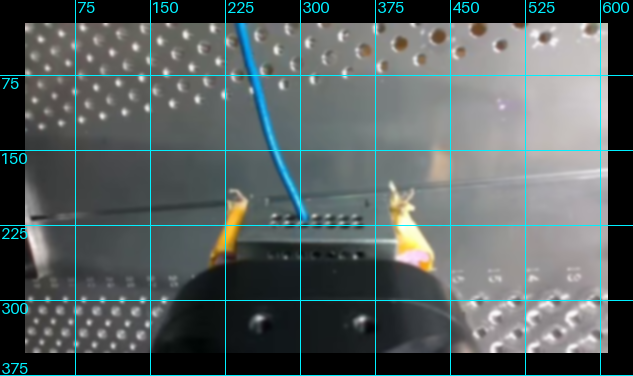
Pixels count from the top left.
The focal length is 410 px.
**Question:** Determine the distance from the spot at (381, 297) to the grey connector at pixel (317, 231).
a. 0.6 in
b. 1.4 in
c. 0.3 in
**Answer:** b

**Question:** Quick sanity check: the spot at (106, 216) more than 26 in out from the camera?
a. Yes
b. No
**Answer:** b

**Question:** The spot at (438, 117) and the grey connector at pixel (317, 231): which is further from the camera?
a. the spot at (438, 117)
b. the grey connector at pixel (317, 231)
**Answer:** a

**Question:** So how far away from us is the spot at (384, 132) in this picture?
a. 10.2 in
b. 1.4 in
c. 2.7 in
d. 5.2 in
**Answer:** a

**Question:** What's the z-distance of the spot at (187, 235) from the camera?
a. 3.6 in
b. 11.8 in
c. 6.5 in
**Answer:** b

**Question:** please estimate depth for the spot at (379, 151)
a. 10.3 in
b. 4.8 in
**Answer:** a

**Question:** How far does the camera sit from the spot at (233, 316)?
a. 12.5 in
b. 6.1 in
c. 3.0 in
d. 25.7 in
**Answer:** c

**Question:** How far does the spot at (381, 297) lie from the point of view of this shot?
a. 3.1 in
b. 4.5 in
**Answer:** a

